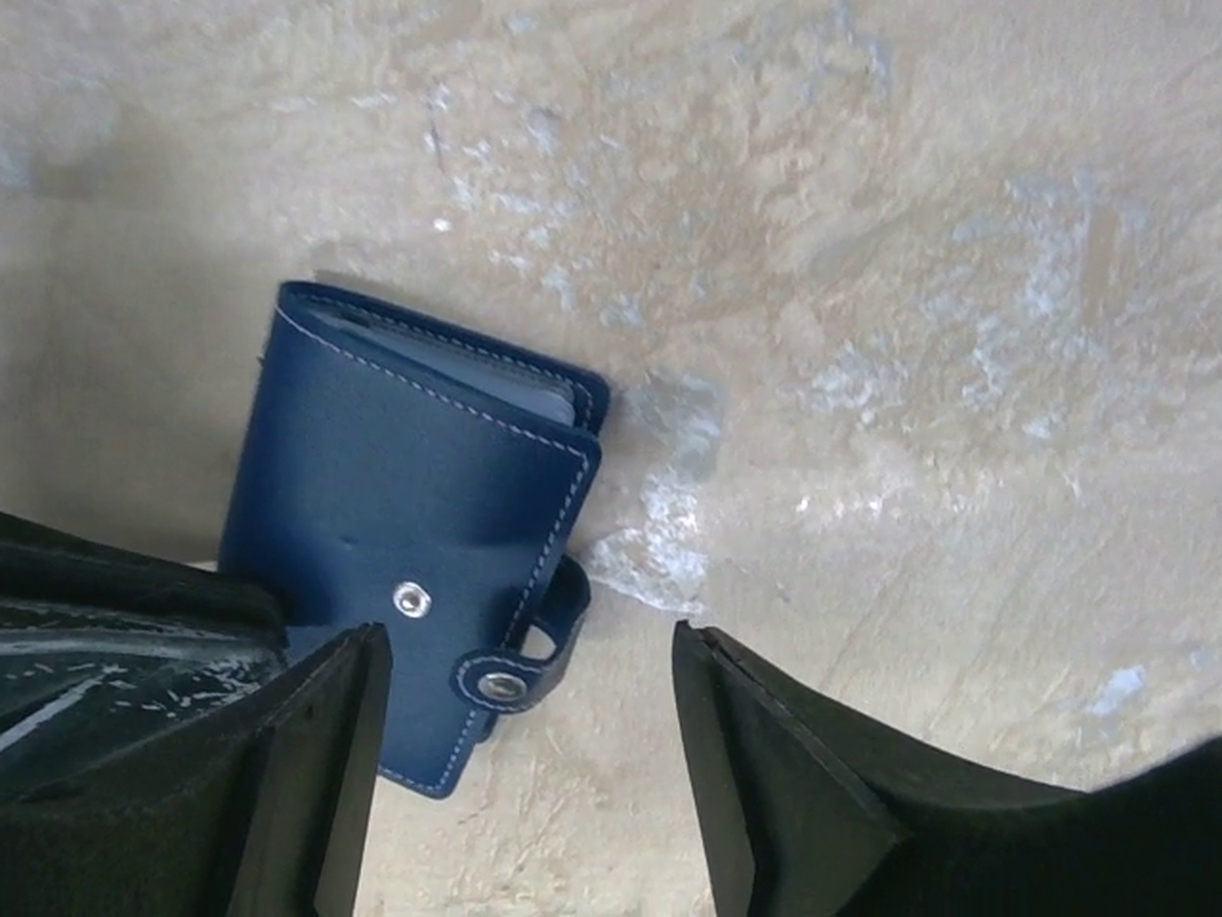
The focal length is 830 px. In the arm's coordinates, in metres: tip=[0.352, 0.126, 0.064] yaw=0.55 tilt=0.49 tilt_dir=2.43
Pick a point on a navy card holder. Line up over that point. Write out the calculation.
Navy card holder: pixel (419, 449)
Spot straight below the gripper: (554, 556)
Error right in the picture ≈ -0.028 m
Error up in the picture ≈ 0.022 m
Picture right, in the arm's axes = (cos(yaw), sin(yaw)) = (cos(0.55), sin(0.55)) = (0.853, 0.523)
Picture up, in the arm's axes = (-sin(yaw), cos(yaw)) = (-0.523, 0.853)
Move = error right × picture right + error up × picture up = -0.028 × (0.853, 0.523) + 0.022 × (-0.523, 0.853) = (-0.035, 0.004) m
New position = tip + move = (0.352, 0.126) + (-0.035, 0.004) = (0.317, 0.130) m
Distance to move = √((-0.035)² + 0.004²) = 0.035 m
Lined up before the move (within 0.02 m)? 0.035 ≥ 0.02, so no
